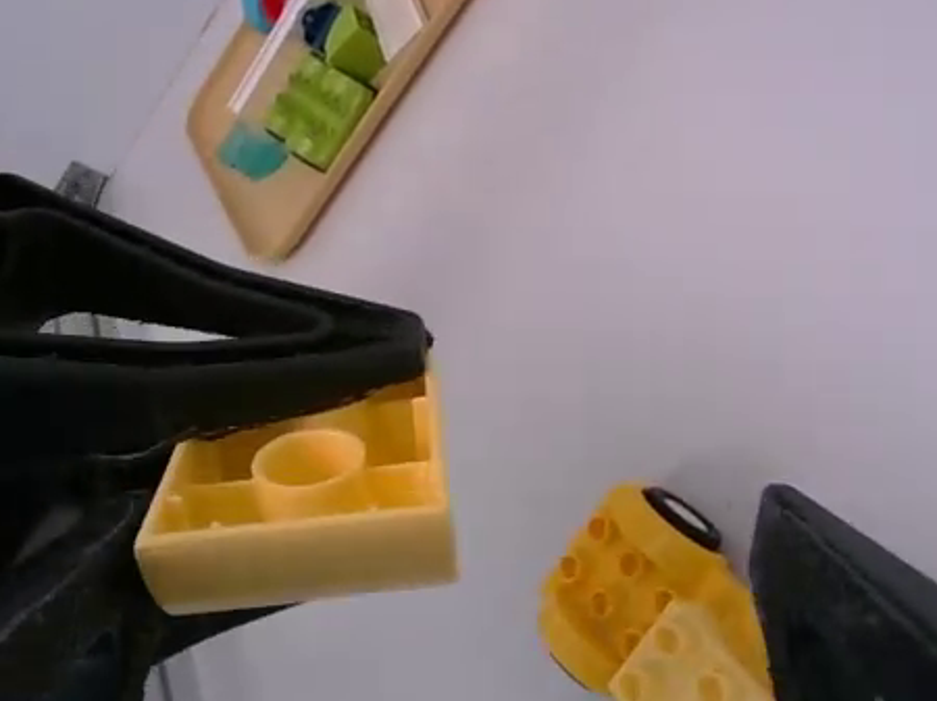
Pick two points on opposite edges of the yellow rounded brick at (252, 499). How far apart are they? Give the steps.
Real span ≈ 3.2 cm
Edge pixels: (147, 514), (444, 474)
Span in pixels = √((444 - 147)² + (514 - 474)²) = 300 px
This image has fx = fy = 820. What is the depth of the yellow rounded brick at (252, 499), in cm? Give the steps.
Distance = focal length × real span / span in pixels = 820 × 3.2 / 300 = 8.7 cm
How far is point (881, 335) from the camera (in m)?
0.248
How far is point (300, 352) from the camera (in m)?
0.114
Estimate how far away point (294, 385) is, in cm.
10.6
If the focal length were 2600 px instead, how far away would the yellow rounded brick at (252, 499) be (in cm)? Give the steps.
Distance = focal length × real span / span in pixels = 2600 × 3.2 / 300 = 27.7 cm
